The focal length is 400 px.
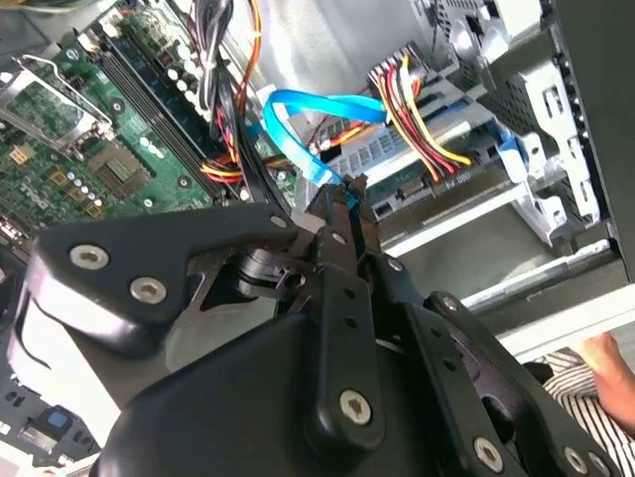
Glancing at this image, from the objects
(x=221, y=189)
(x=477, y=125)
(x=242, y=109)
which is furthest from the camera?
(x=221, y=189)

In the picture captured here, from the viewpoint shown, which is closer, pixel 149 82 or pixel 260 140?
pixel 149 82

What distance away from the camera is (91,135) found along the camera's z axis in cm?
30.7

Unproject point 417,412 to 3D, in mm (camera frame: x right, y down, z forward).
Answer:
(20, 35, 77)

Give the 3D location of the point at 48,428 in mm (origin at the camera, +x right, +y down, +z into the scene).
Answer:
(-208, 149, 302)

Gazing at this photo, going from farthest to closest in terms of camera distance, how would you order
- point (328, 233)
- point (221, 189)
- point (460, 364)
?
point (221, 189) → point (328, 233) → point (460, 364)

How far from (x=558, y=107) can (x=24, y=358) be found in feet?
0.594

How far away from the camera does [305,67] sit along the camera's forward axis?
300mm

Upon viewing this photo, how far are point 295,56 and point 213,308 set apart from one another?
0.249 metres

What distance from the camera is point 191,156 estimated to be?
1.027ft

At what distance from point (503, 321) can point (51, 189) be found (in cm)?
36.4

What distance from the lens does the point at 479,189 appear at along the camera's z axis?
186 millimetres

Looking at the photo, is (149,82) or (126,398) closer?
(126,398)

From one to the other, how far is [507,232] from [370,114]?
115mm

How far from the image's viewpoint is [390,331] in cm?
10.4

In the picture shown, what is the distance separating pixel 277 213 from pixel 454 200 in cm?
10.9

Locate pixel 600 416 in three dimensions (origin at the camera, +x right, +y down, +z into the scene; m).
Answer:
(0.473, 0.298, 0.645)

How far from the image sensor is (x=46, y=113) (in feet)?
0.995

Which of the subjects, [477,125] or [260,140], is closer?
[477,125]

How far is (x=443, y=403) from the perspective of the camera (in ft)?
0.238

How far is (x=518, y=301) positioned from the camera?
19.5cm

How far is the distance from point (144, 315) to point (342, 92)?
0.280m

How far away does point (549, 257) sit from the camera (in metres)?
0.201
